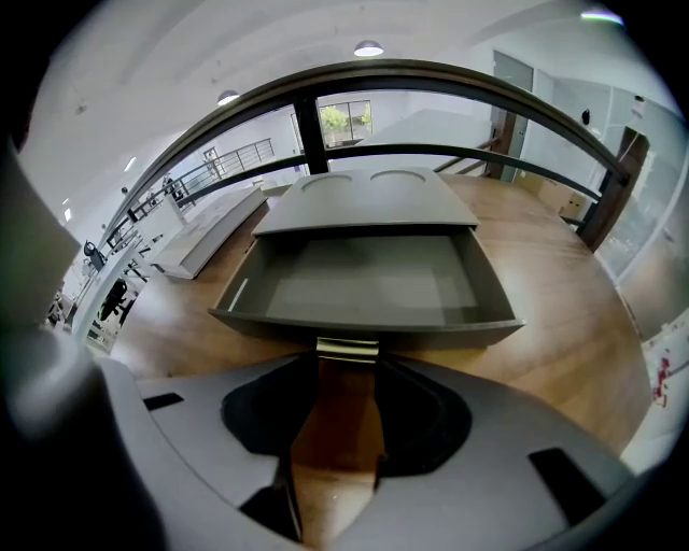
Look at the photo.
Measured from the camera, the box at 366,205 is 171 millimeters away.
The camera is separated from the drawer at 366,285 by 159 millimeters.
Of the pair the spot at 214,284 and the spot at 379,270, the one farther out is the spot at 214,284.
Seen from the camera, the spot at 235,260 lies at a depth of 230 millimeters.
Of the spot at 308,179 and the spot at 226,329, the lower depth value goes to the spot at 226,329.
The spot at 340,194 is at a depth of 199 millimeters.
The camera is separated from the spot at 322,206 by 182 millimeters.
